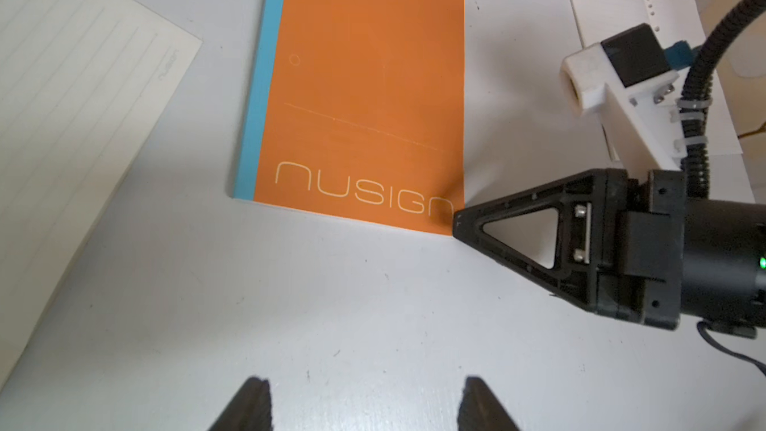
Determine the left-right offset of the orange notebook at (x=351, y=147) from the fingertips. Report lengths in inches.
The horizontal offset in the image from the tool tip to the orange notebook is 0.4 in to the left.

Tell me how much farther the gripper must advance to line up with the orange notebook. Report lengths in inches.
The remaining forward travel before the fingers are even with the orange notebook is 6.0 in.

